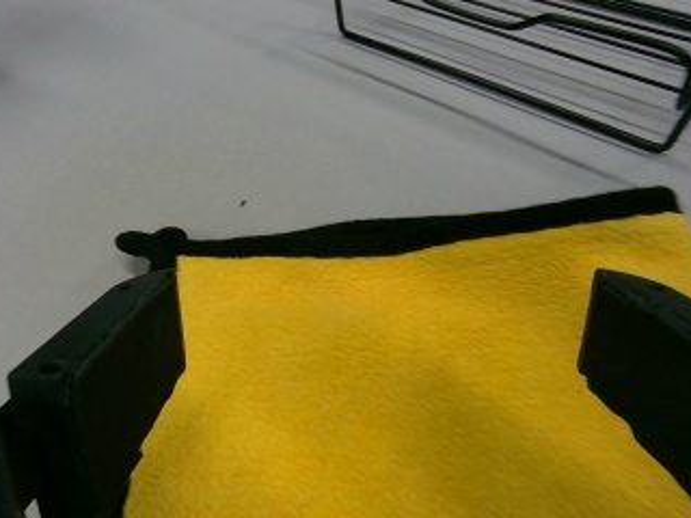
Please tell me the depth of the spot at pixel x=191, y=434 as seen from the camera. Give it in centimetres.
14.4 cm
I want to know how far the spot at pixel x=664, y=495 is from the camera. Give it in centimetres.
12.5 cm
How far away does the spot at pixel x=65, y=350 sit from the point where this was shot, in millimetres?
64 mm
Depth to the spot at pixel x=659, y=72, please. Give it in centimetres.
25.0 cm
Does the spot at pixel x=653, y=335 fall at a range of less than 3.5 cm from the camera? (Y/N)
N
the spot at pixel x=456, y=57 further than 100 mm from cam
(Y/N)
Y
